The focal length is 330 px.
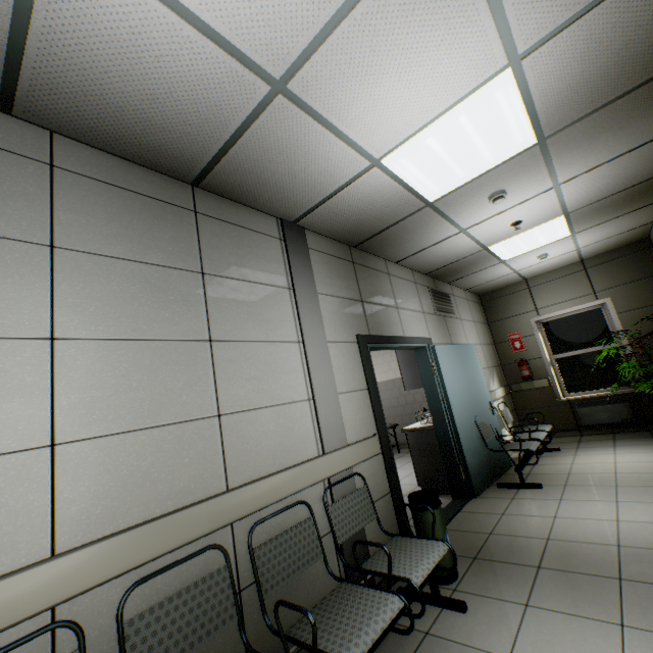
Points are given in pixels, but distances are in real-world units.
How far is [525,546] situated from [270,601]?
234cm

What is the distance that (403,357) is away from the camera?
5133 mm

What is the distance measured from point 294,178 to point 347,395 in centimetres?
192

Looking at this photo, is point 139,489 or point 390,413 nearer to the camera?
point 139,489

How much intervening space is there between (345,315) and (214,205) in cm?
160

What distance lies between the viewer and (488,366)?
6.61 m

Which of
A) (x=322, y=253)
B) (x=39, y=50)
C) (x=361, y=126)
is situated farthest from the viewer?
(x=322, y=253)

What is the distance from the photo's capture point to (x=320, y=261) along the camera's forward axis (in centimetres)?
337

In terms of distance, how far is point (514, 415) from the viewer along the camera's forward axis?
698cm

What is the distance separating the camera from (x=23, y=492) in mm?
1335

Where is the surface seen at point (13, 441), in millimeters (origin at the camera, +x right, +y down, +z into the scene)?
(-1299, 477, 1356)

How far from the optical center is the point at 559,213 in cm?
415

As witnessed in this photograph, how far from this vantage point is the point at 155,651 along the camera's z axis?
1.41m

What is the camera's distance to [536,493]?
4.03 meters

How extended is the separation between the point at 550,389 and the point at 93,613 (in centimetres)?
773

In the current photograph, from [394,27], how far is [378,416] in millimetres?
2903

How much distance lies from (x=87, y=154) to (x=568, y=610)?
410 centimetres

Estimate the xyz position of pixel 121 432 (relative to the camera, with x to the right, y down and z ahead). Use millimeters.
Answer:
(-1032, 533, 1646)

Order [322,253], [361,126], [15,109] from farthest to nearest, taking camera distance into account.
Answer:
[322,253] → [361,126] → [15,109]

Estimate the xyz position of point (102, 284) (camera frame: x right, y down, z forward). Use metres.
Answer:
(-1.22, -0.23, 1.78)

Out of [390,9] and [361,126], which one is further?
[361,126]

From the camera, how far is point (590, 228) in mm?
4855

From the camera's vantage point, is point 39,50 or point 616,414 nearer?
point 39,50
